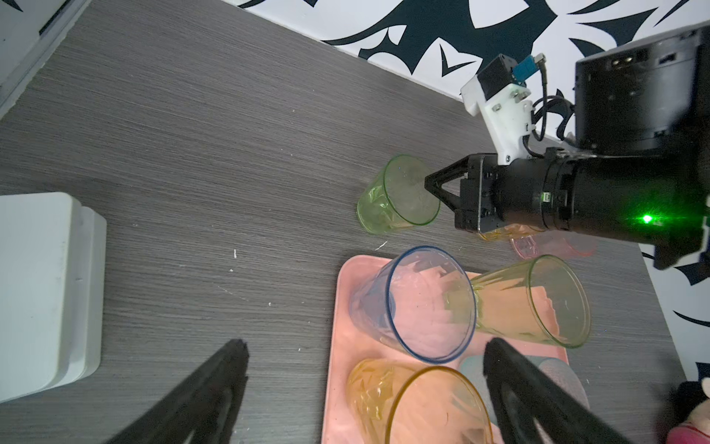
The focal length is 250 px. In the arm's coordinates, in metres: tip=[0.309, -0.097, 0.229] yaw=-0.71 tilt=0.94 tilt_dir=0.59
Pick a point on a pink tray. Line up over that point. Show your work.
Pink tray: at (353, 346)
Spot straight below the gripper: (295, 340)
Gap right in the picture ~ 0.068 m
Gap up in the picture ~ -0.007 m
Picture right, in the arm's axes = (cos(yaw), sin(yaw)) = (cos(-0.71), sin(-0.71)) = (0.758, -0.652)
Picture up, in the arm's axes = (-sin(yaw), cos(yaw)) = (0.652, 0.758)
Move = gap right * picture right + gap up * picture up = 0.068 * (0.758, -0.652) + (-0.007) * (0.652, 0.758) = (0.047, -0.050) m
Goal = tip + move = (0.309, -0.097) + (0.047, -0.050) = (0.356, -0.147) m
Length of the move = sqrt(0.047**2 + (-0.050)**2) = 0.069 m
Lined up before the move (within 0.02 m)? 0.069 >= 0.02, so no
